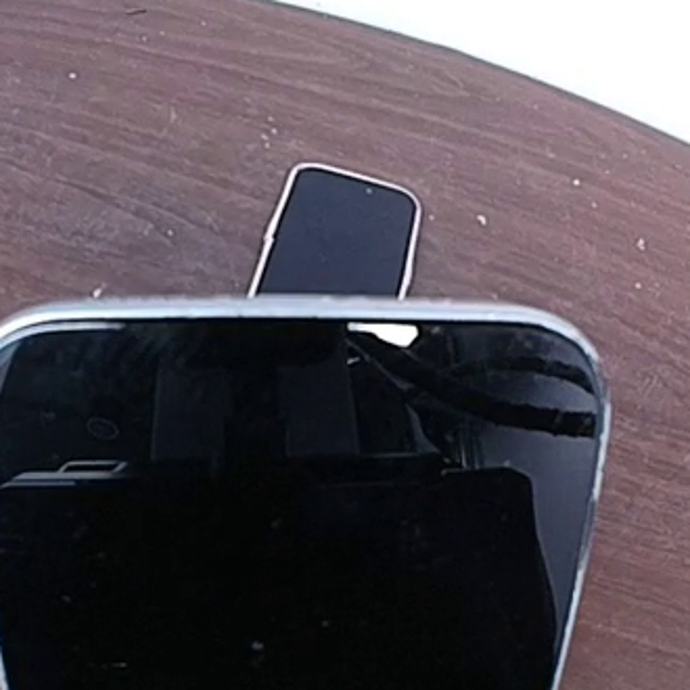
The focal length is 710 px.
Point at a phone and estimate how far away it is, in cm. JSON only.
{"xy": [339, 237], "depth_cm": 37.0}
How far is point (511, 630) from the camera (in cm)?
8.2
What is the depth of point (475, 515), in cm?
7.9
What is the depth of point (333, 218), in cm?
37.5
